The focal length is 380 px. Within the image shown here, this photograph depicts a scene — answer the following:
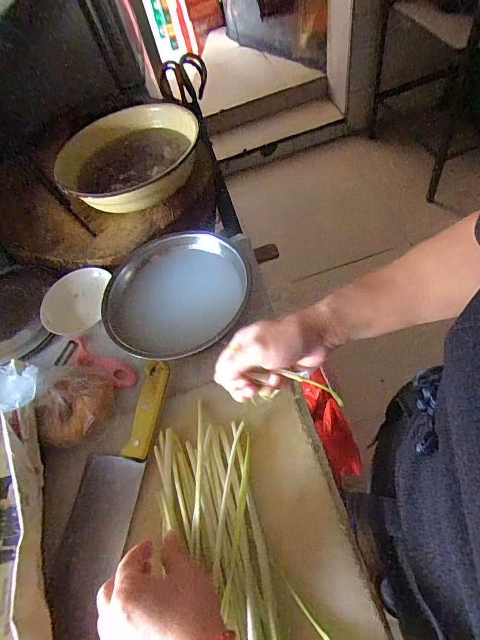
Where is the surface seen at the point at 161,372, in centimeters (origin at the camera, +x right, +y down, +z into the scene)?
(-9.2, 6.2, 44.2)

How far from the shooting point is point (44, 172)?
0.700m

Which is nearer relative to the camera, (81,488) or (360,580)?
(360,580)

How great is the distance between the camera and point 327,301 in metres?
0.319

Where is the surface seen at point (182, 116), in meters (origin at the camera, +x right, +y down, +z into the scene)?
(-0.094, -0.332, 0.615)

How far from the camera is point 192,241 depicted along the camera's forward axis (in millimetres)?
521

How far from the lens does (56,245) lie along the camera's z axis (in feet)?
1.969

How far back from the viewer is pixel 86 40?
0.802 meters

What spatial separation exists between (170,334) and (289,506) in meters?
0.239

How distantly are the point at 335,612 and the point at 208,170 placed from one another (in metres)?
0.632

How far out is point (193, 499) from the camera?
0.370m

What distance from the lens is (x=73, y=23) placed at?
30.52 inches

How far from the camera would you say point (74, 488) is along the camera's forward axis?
40.2cm

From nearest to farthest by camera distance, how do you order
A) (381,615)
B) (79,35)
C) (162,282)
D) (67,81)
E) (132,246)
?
(381,615) → (162,282) → (132,246) → (79,35) → (67,81)

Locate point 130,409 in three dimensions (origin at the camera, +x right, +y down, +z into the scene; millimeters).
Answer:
(-134, 109, 460)

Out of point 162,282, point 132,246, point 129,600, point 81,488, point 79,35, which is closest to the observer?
point 129,600

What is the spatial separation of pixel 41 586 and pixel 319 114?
2.276 metres

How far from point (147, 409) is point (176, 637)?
220mm

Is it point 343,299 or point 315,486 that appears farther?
point 315,486

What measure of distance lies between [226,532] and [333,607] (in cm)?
10.7

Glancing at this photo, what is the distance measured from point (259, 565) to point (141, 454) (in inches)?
6.27

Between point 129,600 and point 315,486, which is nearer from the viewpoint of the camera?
point 129,600

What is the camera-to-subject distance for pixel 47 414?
1.341 ft
